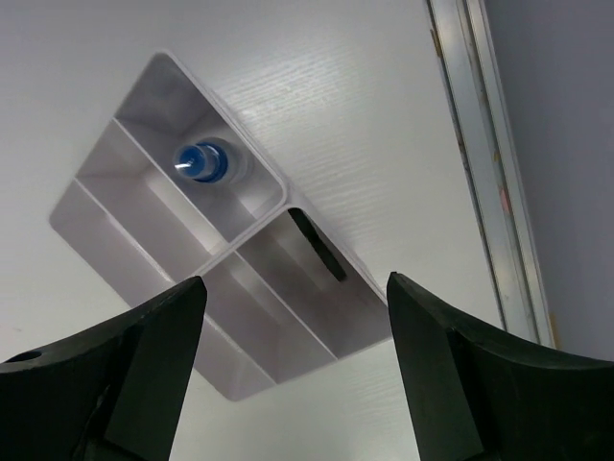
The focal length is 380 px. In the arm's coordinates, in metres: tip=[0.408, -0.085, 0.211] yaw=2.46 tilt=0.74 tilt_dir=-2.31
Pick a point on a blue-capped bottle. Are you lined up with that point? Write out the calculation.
Blue-capped bottle: at (209, 160)
Spot straight below the gripper: (294, 226)
Gap right in the image ≈ -0.042 m
Gap up in the image ≈ 0.051 m
Image right, in the arm's axes = (cos(yaw), sin(yaw)) = (cos(2.46), sin(2.46)) = (-0.777, 0.630)
Image up, in the arm's axes = (-sin(yaw), cos(yaw)) = (-0.630, -0.777)
Move = gap right × image right + gap up × image up = -0.042 × (-0.777, 0.630) + 0.051 × (-0.630, -0.777) = (0.001, -0.066) m
Target = tip + move = (0.408, -0.085) + (0.001, -0.066) = (0.409, -0.151) m
Distance to move = √(0.001² + (-0.066)²) = 0.066 m
Lined up (within 0.02 m)? 0.066 ≥ 0.02, so no
